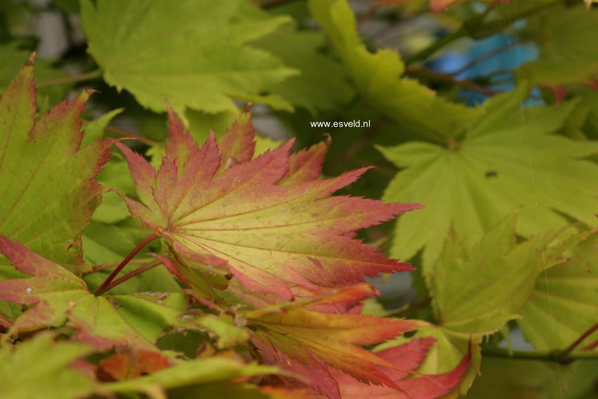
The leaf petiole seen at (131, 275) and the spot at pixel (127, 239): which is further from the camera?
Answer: the spot at pixel (127, 239)
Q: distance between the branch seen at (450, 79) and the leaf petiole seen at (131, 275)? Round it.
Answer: around 16 cm
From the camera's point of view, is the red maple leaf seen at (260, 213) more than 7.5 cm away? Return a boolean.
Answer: true
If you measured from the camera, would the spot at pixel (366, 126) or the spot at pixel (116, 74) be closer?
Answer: the spot at pixel (116, 74)
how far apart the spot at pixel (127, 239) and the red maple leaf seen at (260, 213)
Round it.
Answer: around 5 cm
